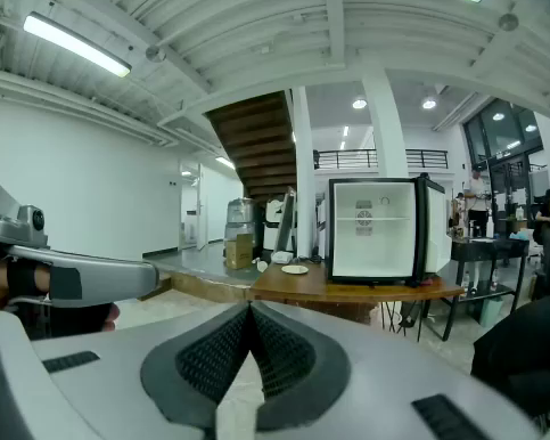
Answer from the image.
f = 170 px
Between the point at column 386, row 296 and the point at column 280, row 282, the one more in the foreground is the point at column 386, row 296.
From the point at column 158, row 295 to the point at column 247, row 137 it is 313 centimetres.
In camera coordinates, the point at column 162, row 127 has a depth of 255 centimetres.
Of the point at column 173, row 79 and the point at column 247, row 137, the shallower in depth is the point at column 173, row 79.
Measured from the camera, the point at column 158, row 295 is 215 centimetres away.
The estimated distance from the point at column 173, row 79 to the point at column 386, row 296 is 320 centimetres.
